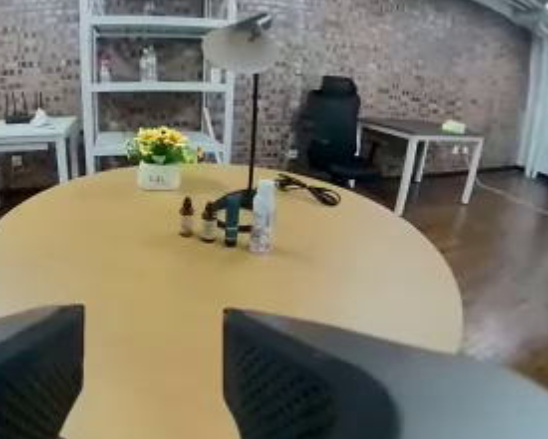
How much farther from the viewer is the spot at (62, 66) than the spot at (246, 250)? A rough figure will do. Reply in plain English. Close to 1.2 m.
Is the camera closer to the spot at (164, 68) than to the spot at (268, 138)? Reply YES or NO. YES
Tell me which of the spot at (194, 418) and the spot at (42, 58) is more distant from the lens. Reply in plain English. Probably the spot at (42, 58).
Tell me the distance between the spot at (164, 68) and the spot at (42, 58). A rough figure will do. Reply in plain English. approx 1.1 m
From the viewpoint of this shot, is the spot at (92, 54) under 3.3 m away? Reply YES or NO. YES
